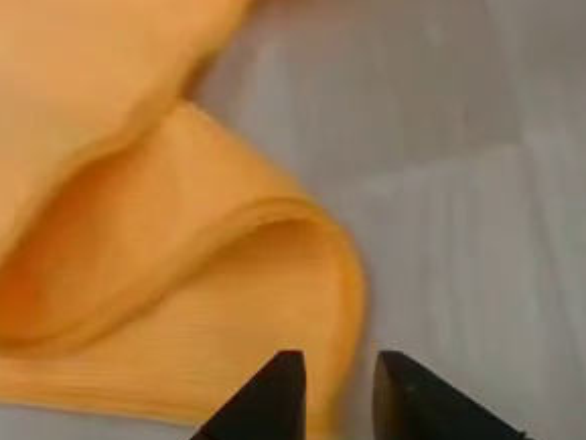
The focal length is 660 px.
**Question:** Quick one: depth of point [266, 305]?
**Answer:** 13.7 cm

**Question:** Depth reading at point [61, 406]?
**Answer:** 14.3 cm

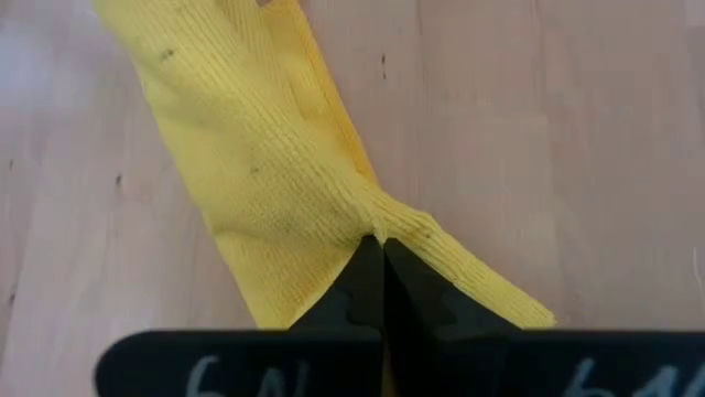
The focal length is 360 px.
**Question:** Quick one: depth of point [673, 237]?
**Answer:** 11.3 cm

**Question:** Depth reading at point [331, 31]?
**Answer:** 15.6 cm

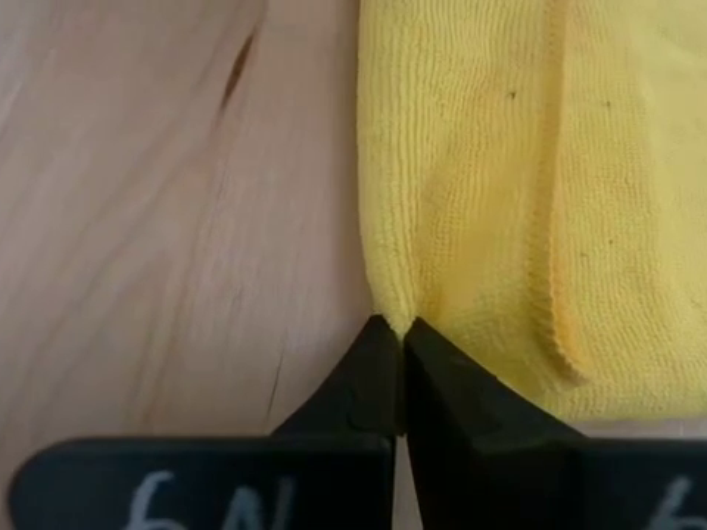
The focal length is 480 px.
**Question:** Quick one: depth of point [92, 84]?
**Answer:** 10.7 cm

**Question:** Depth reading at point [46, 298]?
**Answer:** 9.4 cm

